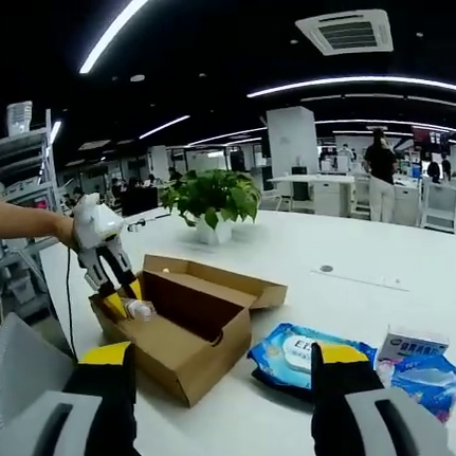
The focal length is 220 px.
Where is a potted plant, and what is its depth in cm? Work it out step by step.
Pixel: (211, 199)
Endpoints: (190, 171), (230, 222)
Size in pixels = √((230 − 190)² + (222 − 171)²) = 65 px
Physical size ≈ 24.2 cm
Distance from the camera = focal length × physical size / size in pixels = 220 × 24.2 / 65 = 81.9 cm
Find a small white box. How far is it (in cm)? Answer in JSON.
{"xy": [403, 342], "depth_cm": 22.5}
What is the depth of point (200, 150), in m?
5.608
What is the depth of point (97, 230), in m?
0.289
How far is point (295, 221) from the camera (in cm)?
102.9
